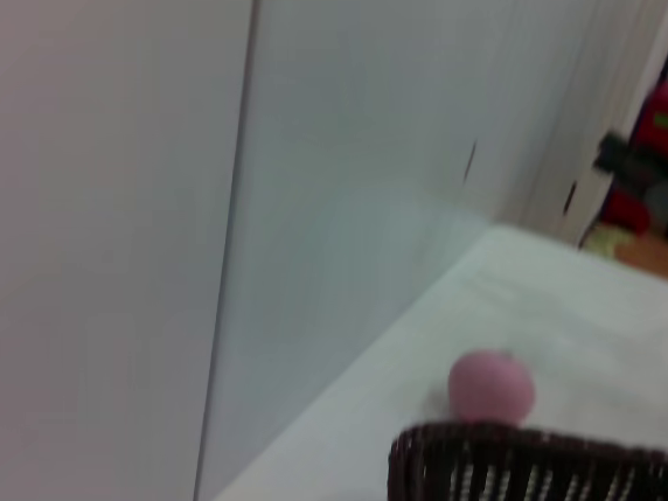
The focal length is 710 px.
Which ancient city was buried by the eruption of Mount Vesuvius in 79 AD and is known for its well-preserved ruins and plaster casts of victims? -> Pompeii
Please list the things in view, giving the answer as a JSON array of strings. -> ["rounded pink object", "dark ridged object", "white surface", "pale panels", "blurry red and dark items in the background"]
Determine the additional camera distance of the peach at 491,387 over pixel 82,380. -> Around 233 millimetres
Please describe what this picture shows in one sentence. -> The picture is a blurry view of a rounded pink object on a white surface beside pale panels, with a dark ridged object in the foreground.
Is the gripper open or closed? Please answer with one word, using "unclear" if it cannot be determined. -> Unclear
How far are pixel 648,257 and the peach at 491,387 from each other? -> Around 1938 millimetres
